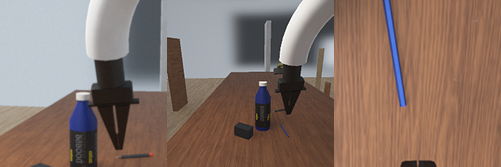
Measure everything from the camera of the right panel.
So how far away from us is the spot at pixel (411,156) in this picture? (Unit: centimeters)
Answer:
It's about 24.8 centimeters away.
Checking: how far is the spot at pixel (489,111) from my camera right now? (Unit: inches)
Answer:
Approximately 9.8 inches.
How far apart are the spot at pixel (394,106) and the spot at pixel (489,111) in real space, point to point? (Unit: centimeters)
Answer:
Looks like 7.2 centimeters.
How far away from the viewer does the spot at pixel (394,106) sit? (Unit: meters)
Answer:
I'd say 0.234 meters.
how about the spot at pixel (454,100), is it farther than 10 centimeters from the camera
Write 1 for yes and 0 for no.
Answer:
1
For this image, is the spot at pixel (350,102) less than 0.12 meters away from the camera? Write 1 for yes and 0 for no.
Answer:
0
